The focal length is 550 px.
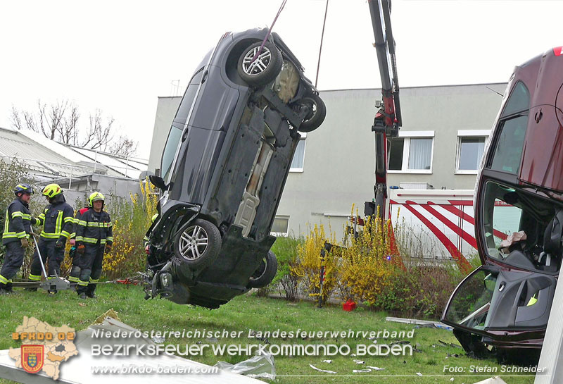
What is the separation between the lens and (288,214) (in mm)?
19938

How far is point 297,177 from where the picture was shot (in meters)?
20.0

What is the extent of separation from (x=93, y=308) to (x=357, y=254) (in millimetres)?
5783

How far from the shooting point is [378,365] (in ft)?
18.7

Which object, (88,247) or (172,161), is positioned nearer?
(172,161)

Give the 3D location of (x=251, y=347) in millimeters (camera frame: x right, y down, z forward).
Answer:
(-333, 1730, 6074)

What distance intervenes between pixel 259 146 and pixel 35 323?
3065 millimetres

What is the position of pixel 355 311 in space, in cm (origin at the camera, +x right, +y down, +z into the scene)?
(156, 250, 1148)

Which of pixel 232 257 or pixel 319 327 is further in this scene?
pixel 319 327

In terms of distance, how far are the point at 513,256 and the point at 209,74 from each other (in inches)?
151

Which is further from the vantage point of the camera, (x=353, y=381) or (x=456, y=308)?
(x=456, y=308)

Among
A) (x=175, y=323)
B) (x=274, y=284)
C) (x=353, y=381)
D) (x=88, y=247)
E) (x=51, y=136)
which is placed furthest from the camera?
(x=51, y=136)

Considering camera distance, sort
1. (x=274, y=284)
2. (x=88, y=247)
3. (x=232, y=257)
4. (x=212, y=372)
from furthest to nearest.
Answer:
(x=274, y=284)
(x=88, y=247)
(x=232, y=257)
(x=212, y=372)

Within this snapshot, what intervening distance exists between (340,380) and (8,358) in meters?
2.84

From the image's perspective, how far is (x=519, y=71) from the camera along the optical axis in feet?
20.0

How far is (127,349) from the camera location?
3973 mm

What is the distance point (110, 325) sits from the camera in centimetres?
467

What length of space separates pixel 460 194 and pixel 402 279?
10.8 feet

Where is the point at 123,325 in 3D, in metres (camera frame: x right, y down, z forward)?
(-1.41, 1.19, 4.88)

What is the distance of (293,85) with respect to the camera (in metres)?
6.15

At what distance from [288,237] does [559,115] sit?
8.85 m

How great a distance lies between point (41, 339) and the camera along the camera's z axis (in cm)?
320

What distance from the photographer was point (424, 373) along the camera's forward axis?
5473 millimetres
